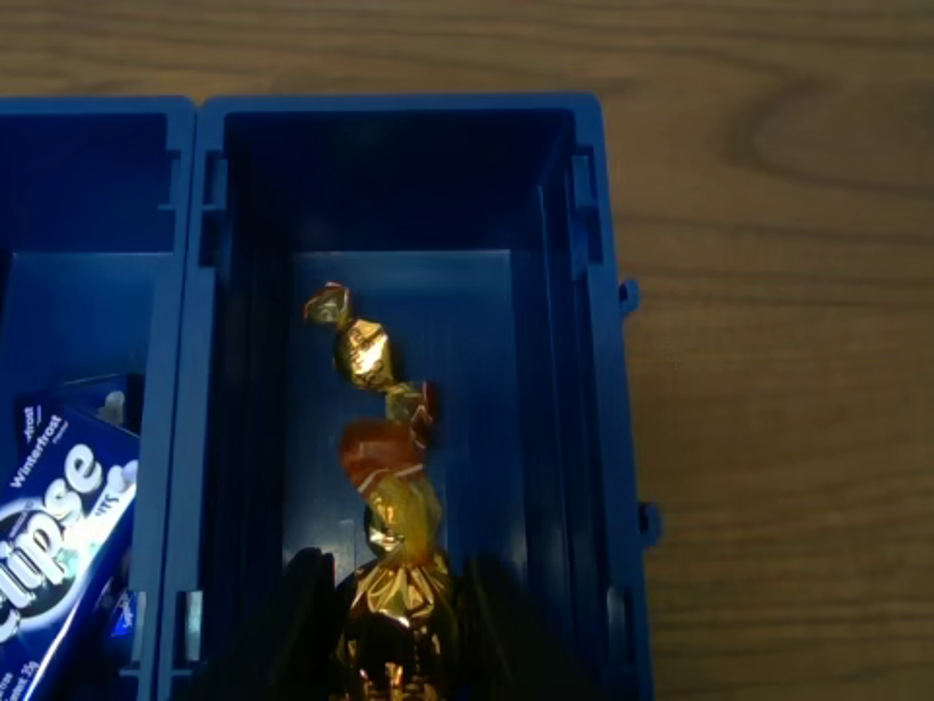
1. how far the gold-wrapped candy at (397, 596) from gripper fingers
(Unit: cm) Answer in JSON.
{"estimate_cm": 1.6}
